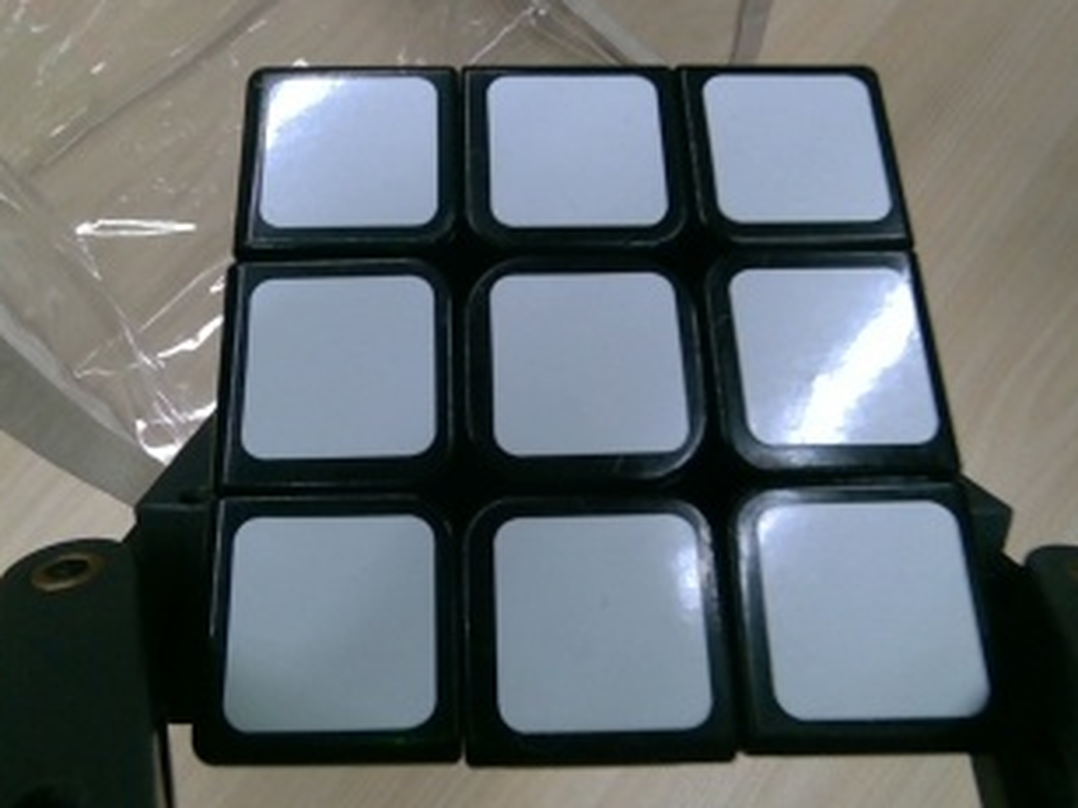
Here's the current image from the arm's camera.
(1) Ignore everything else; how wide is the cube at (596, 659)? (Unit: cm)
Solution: 1.9 cm
